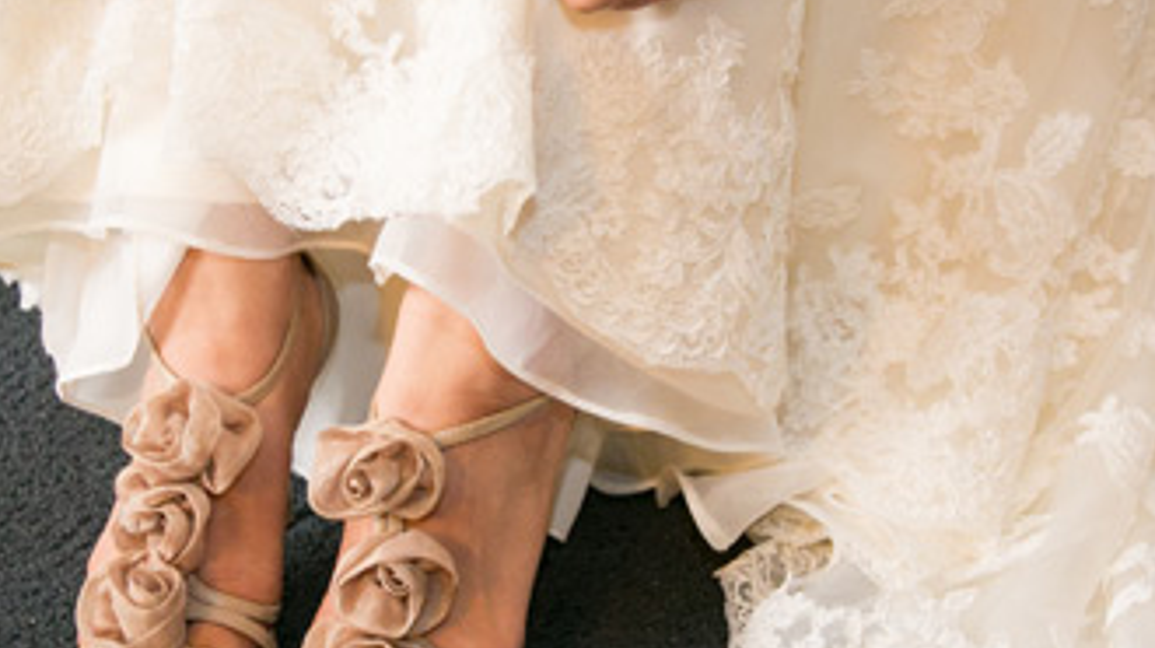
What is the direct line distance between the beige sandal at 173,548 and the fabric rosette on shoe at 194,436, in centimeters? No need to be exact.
About 4 cm apart.
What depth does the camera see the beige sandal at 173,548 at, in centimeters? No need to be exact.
About 99 cm from the camera.
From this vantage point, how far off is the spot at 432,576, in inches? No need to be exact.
39 in.
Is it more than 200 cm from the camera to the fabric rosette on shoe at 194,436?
no
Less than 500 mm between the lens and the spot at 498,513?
no
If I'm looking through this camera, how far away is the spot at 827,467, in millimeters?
Roughly 1066 mm from the viewpoint.
